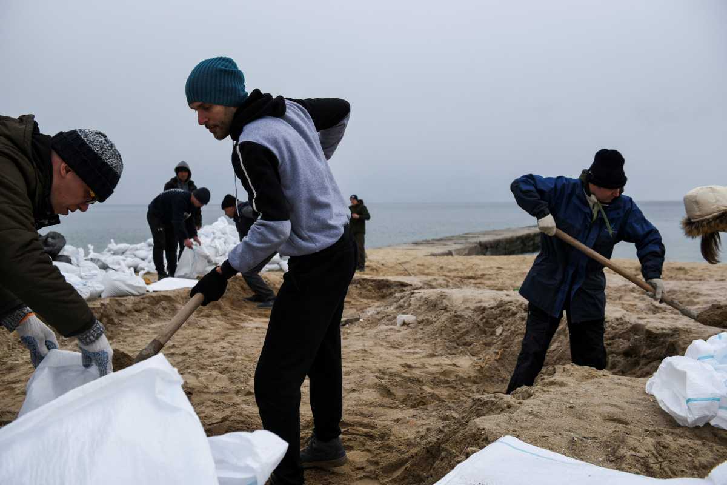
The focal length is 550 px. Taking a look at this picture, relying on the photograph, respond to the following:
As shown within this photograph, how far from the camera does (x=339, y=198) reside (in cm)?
214

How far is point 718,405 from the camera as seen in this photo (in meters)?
1.94

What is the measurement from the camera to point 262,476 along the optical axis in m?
1.27

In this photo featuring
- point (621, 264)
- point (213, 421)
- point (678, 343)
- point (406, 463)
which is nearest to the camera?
point (406, 463)

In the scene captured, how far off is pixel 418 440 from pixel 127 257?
7.67 metres

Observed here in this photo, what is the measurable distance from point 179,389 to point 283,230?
2.20ft

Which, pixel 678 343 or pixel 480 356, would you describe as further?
pixel 480 356

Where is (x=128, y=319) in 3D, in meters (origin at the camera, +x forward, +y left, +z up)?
(5.48, 2.33, -0.76)

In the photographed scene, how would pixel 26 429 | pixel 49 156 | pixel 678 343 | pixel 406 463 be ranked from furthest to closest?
pixel 678 343 → pixel 406 463 → pixel 49 156 → pixel 26 429

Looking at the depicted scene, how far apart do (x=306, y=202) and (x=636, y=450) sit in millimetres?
1387

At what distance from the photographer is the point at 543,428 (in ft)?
6.66

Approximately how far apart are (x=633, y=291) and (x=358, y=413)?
450 cm

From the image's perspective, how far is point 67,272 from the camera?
599cm

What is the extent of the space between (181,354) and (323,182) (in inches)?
116

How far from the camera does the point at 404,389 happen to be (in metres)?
3.67

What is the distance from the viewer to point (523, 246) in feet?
59.1

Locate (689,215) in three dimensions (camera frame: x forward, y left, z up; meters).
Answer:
(3.23, -1.90, 0.16)

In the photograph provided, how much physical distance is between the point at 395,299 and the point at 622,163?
365cm

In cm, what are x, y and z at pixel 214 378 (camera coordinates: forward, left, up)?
(378, 102, -93)

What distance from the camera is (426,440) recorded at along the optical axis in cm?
258

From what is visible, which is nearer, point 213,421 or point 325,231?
point 325,231

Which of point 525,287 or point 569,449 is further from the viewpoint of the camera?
point 525,287

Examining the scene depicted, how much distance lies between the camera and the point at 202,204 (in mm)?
6996
